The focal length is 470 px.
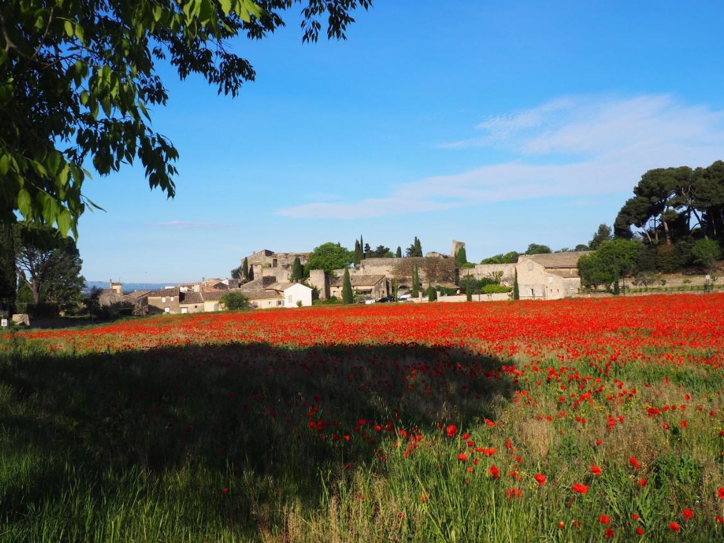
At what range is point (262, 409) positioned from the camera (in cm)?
587

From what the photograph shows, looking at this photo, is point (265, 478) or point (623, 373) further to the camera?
point (623, 373)

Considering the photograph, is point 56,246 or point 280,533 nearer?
point 280,533

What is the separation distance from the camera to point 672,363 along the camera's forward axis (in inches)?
343

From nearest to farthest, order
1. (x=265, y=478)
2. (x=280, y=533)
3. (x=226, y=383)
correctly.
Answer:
1. (x=280, y=533)
2. (x=265, y=478)
3. (x=226, y=383)

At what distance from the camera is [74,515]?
2913 millimetres

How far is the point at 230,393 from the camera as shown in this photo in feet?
21.0

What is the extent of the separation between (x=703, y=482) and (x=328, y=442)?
3.17 metres

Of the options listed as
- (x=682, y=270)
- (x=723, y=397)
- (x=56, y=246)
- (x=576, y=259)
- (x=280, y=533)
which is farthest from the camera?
(x=576, y=259)

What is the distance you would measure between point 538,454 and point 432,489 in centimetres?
143

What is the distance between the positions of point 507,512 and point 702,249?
231ft

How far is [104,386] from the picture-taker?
7.34 m

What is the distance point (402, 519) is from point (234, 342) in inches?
484

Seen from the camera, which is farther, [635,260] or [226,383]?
[635,260]

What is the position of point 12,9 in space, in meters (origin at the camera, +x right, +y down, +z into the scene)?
(-2.20, -1.65, 2.96)

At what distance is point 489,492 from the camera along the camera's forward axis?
10.9 ft

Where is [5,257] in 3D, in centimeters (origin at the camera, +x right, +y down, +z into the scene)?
(-392, -15, 518)

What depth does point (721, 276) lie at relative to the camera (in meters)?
55.5

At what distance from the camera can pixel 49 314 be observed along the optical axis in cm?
5427

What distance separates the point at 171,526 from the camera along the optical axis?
297 centimetres

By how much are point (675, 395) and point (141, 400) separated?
289 inches

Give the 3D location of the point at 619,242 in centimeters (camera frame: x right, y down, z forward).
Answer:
(3805, -422, 6919)

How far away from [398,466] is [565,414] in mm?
2735
